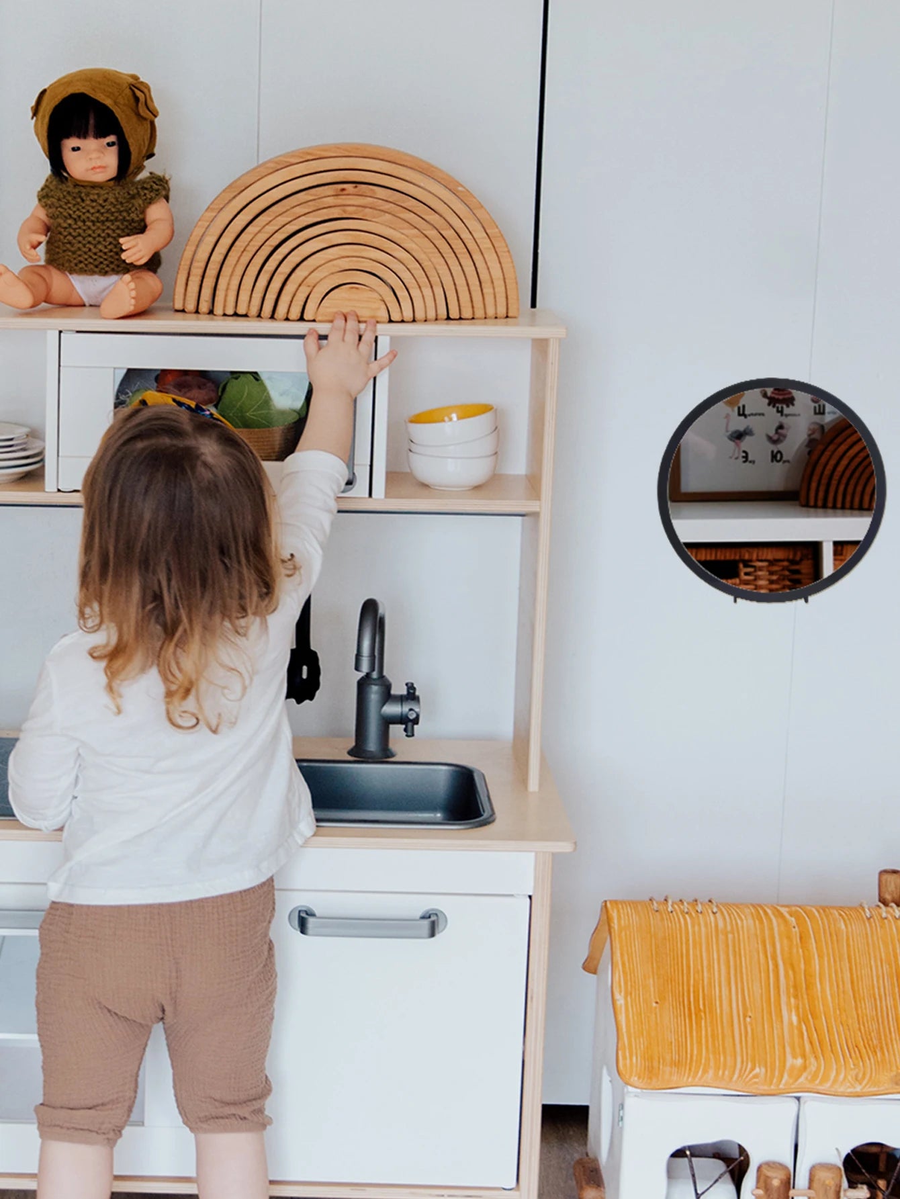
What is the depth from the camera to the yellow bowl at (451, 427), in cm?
205.7
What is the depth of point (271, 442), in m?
1.994
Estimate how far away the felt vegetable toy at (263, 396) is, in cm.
198.0
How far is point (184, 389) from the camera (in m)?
1.968
